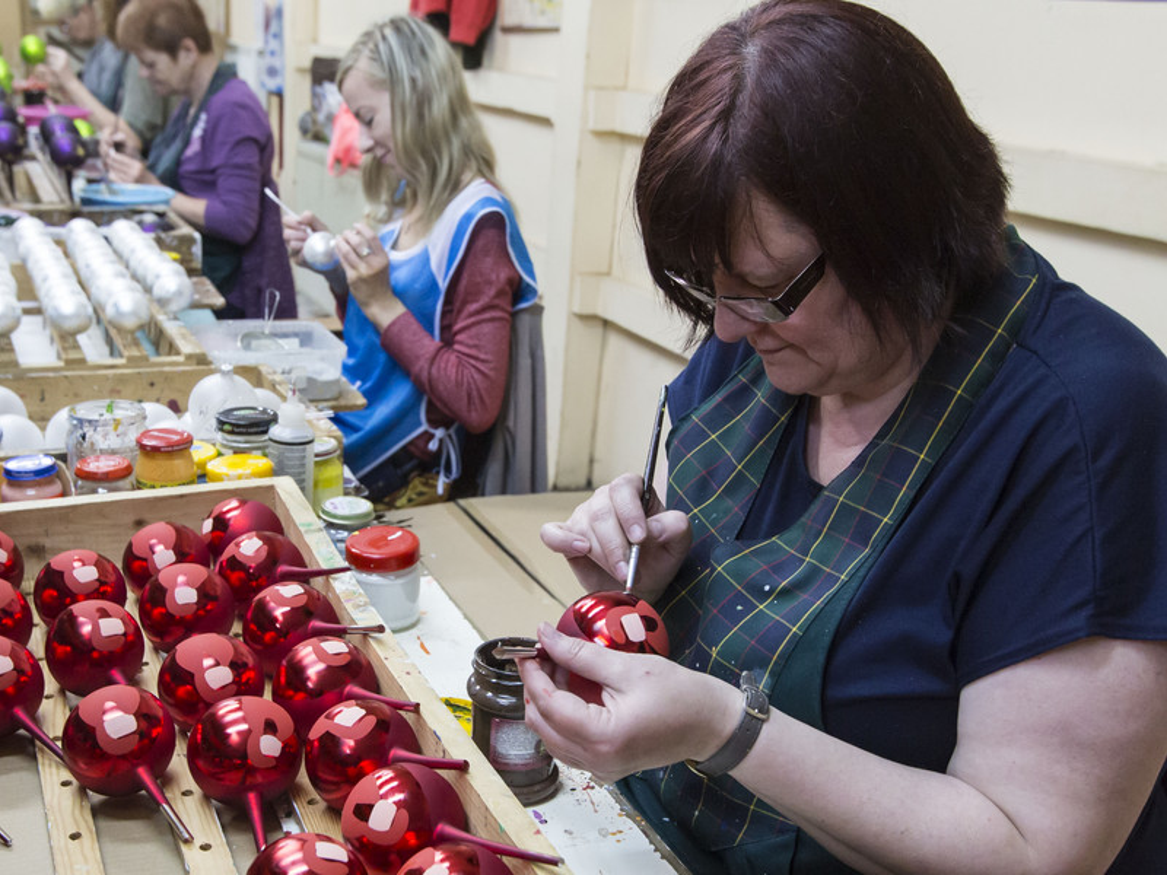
- estimated 3D distance, the person in background at (420, 269) to the blue apron at (426, 306): 0.06 m
- the person in background at (420, 269) camera range: 2.19 m
- camera proximity the blue apron at (426, 306) vs the eyeglasses at (760, 304): the eyeglasses
- camera range to the surface at (181, 53): 3.19 m
- camera-to-surface at (941, 174) distance: 1.04 m
- Euclidean distance the surface at (181, 53) to the eyeglasses at (760, 304): 2.35 m
- line length the surface at (941, 174) to the surface at (1081, 585): 0.31 m
